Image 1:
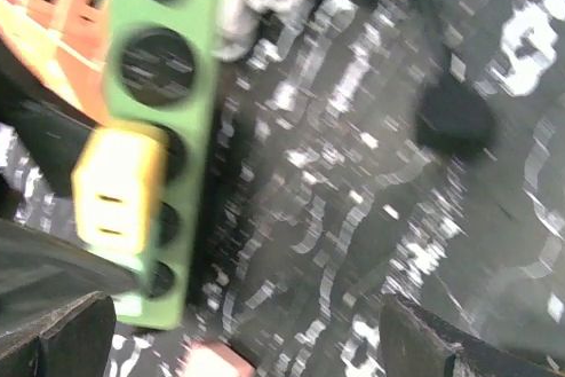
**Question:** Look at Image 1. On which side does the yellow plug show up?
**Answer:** left

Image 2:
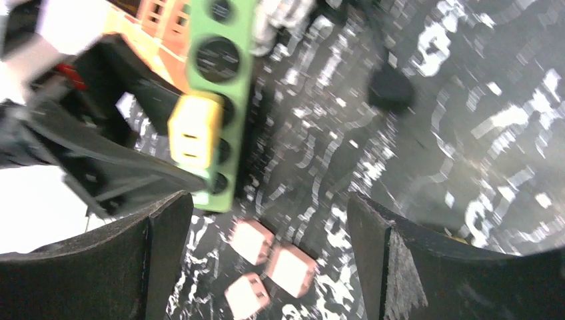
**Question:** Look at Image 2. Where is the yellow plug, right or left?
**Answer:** left

